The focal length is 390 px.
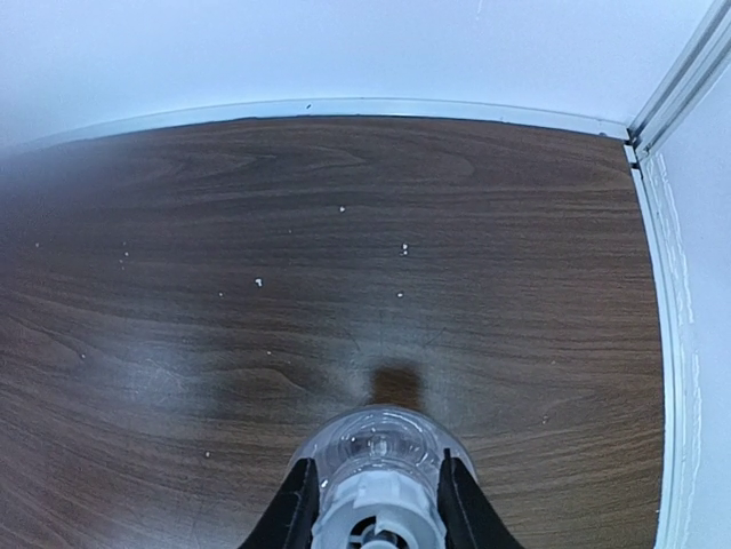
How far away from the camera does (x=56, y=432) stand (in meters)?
0.249

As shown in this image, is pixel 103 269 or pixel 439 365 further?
pixel 103 269

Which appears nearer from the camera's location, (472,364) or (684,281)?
(472,364)

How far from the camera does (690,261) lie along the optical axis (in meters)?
0.283

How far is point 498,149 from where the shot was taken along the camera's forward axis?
1.039 ft

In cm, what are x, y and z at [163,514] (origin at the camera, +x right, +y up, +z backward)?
(-16.0, -18.6, -22.9)

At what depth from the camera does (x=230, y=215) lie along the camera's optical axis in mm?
306

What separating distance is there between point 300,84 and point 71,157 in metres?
0.291

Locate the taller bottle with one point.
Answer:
[377, 437]

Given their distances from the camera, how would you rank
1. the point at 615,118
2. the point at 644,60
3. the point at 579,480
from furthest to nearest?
the point at 615,118, the point at 644,60, the point at 579,480

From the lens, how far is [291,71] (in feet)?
1.031

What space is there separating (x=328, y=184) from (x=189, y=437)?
0.227m

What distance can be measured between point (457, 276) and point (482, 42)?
0.194 m

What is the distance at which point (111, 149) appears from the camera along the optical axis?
34.4cm

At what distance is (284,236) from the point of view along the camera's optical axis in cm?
29.8

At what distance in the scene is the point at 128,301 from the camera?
0.939 feet

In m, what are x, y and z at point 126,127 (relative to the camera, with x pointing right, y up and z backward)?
(-0.273, 0.161, -0.353)

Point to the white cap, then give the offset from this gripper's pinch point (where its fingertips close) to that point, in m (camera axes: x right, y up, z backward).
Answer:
(368, 509), offset (-0.002, -0.001, 0.013)

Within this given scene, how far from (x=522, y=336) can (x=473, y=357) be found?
40 mm
